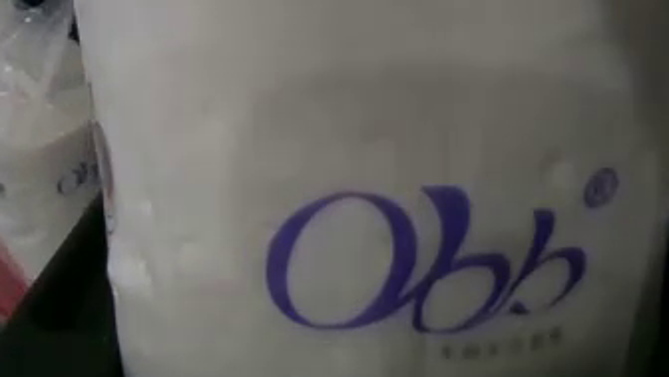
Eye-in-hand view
does the surface at x=0, y=72 sit further than 0.7 metres away from the lens
(Y/N) Answer: N
what depth is the surface at x=16, y=64 at
In metres, please. A rough figure will do. Tell me briefly. Answer: 0.27 metres, roughly.
Determine whether the surface at x=48, y=44 is positioned at a distance of less than 0.6 metres from the camera. (Y/N) Answer: Y
Less than 0.2 metres between the lens and the surface at x=38, y=208? (Y/N) Answer: N
How far is the surface at x=58, y=154 from me, looking through this camera in metres? A rough figure will do. Answer in a sentence. Answer: It's roughly 0.27 metres from the lens.
